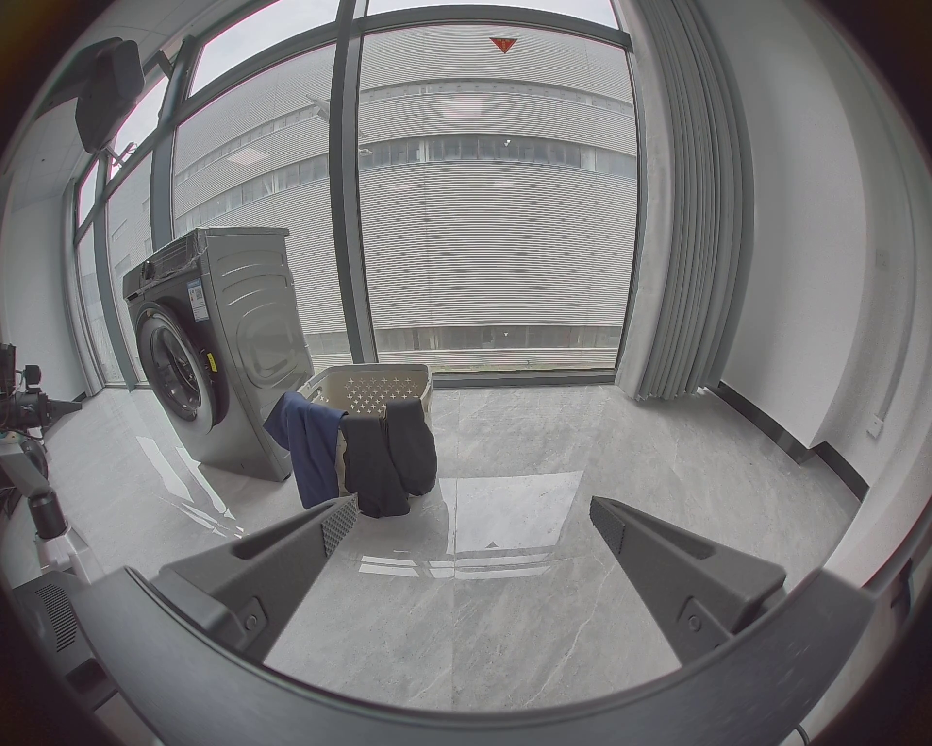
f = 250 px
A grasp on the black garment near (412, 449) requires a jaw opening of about 11.1 centimetres.
